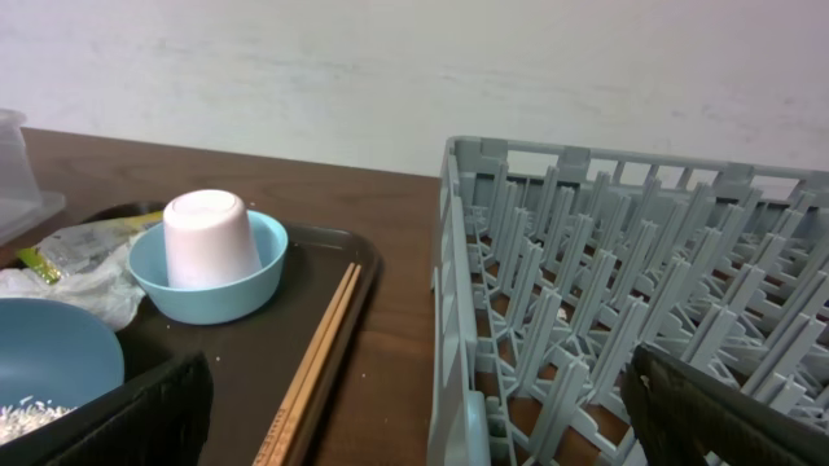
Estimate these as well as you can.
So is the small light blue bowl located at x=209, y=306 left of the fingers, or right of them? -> Left.
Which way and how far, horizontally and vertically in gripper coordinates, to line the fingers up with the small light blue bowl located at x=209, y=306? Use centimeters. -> 15.0 cm left, then 10.7 cm down.
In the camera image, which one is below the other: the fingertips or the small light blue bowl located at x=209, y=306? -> The fingertips.
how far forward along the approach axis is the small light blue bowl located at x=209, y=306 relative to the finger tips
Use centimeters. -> 18.5 cm.
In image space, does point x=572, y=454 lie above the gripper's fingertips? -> No.
